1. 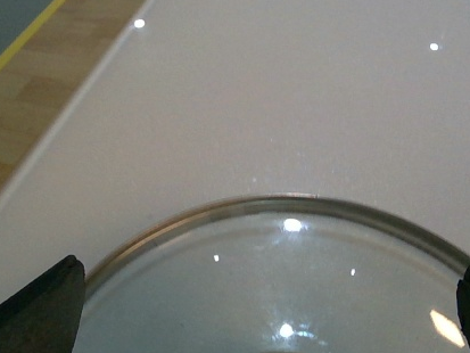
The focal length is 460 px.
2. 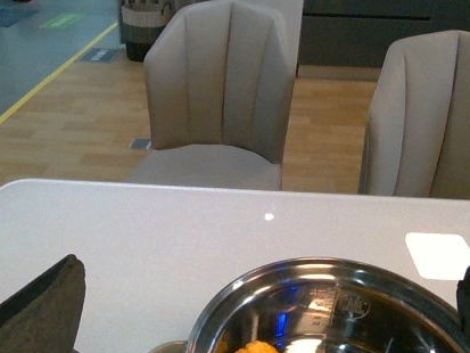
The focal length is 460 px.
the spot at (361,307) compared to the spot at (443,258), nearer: the spot at (361,307)
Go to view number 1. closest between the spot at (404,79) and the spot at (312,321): the spot at (312,321)
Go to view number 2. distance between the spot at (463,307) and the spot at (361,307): 13.0 inches
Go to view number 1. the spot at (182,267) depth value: 9.2 inches
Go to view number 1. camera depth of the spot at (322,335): 8.1 inches
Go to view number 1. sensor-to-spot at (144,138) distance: 11.6 inches
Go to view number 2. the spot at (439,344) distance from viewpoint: 15.0 inches
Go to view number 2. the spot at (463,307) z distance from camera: 3.9 inches
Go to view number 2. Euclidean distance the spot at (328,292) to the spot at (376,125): 30.0 inches
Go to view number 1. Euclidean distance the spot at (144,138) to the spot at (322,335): 6.5 inches
